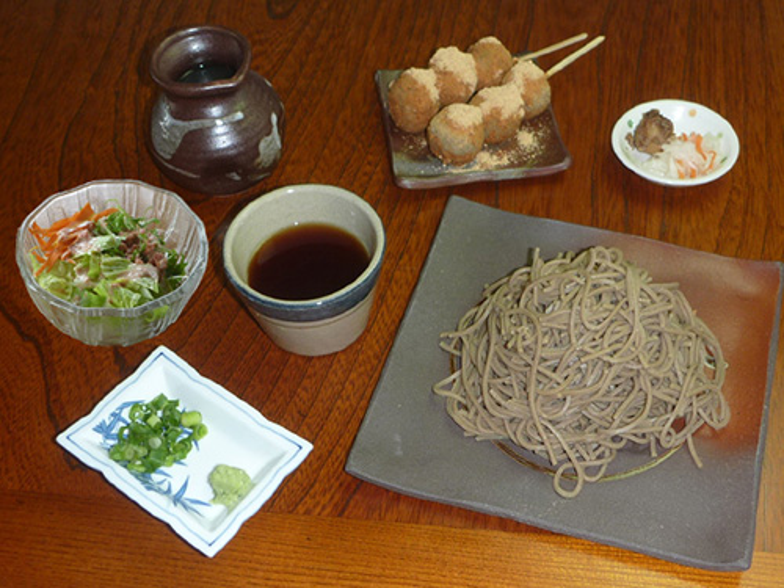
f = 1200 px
Q: Set the gripper width for the white ceramic cup located at x=315, y=312: how wide is it?
(A) 14.6 cm (B) 24.0 cm (C) 8.9 cm
A: C
Q: Before I do anything, I need to know how wide the white dish located at x=214, y=450 is.
(A) 10.7 cm (B) 17.9 cm
A: A
Q: Does the ribbed glass bowl located at x=118, y=319 measure less than 20 cm from side to side?
(A) Yes (B) No
A: A
Q: What's the minimum gripper opening that fits around the brown glazed pitcher located at x=214, y=113?
(A) 12.4 cm (B) 30.6 cm (C) 19.5 cm (D) 7.9 cm
A: D
Q: Could you estimate how far the white dish located at x=214, y=450 is from the camera?
(A) 94.2 cm (B) 65.7 cm
A: B
